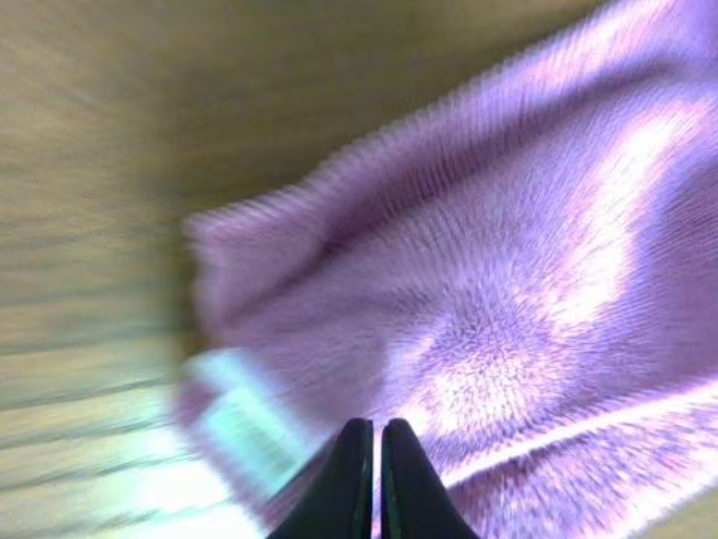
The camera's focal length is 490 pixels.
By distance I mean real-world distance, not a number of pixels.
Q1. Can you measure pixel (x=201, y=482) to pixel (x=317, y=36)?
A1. 4.5 in

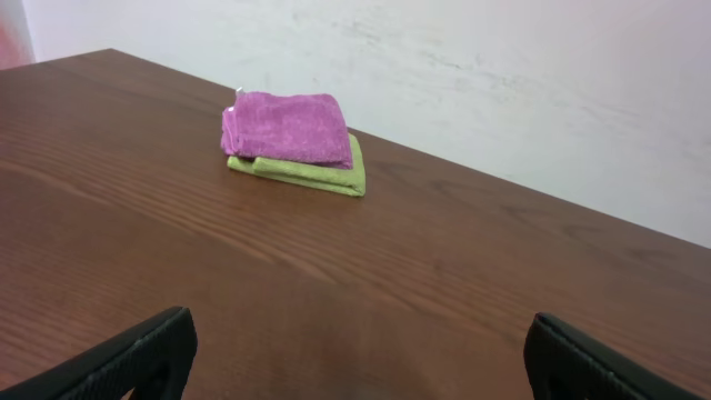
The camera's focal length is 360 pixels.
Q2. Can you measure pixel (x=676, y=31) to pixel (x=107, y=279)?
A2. 29.5 in

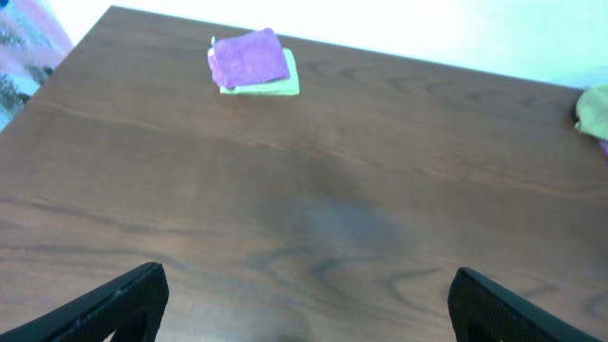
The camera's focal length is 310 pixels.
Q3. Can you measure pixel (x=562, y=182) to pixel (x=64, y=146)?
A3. 38.0 in

